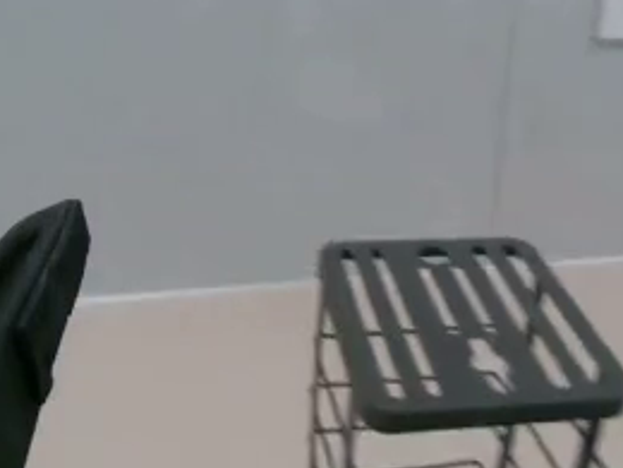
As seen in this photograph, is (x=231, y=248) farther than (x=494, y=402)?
Yes

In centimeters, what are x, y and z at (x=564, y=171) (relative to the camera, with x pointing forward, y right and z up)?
(93.4, 30.2, 7.3)

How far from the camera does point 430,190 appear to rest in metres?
0.899

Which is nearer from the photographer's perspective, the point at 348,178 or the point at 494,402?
the point at 494,402

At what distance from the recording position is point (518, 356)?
1.059 feet

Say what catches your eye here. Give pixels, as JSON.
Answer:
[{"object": "rack", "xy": [466, 426]}]

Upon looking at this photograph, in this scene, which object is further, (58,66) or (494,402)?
(58,66)

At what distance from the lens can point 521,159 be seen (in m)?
0.914

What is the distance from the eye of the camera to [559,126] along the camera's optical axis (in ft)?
2.984

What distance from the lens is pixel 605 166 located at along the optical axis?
3.106ft

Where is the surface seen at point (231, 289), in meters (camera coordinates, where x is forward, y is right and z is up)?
(0.850, -0.086, -0.061)

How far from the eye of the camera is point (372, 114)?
850 mm

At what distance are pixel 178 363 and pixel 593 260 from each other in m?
0.557

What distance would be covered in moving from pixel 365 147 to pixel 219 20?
205 millimetres

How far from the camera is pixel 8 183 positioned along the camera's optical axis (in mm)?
772

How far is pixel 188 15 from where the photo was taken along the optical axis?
2.517 feet

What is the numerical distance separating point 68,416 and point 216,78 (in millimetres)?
363

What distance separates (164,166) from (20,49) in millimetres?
172
